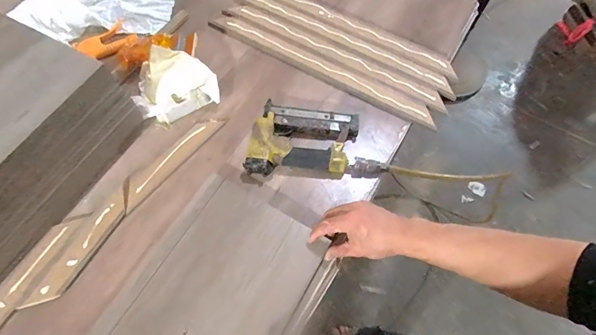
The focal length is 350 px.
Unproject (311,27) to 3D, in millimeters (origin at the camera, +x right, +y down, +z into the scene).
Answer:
(29, -301, 753)

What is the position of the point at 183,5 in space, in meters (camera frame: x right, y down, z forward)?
(-0.253, -0.359, 0.774)

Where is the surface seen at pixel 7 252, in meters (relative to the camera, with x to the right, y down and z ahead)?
(-0.429, 0.126, 0.516)

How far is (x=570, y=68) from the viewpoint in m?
1.905

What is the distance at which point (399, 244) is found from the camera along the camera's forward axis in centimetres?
48.9

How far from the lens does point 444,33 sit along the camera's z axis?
0.799m

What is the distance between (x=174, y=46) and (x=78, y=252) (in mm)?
414

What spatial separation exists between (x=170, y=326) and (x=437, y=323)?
47.40 inches

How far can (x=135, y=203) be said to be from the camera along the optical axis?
586 mm

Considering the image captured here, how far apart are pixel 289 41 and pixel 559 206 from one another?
152.8cm

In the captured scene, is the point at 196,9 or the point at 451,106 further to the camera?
the point at 451,106

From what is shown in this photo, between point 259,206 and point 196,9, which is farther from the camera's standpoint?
point 196,9

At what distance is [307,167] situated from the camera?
2.041 ft

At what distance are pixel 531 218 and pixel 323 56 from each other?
4.444 ft

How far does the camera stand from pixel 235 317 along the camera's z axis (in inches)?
19.80

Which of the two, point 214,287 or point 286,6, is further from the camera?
point 286,6

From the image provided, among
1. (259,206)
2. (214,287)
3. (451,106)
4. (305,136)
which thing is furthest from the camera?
(451,106)

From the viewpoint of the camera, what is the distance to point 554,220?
155.5 centimetres

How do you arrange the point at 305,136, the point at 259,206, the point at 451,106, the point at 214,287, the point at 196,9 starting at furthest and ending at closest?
the point at 451,106, the point at 196,9, the point at 305,136, the point at 259,206, the point at 214,287

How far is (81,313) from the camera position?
1.700ft

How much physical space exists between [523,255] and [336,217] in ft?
0.765

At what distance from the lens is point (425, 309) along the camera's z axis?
1377 mm

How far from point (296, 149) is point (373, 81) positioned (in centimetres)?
22.3
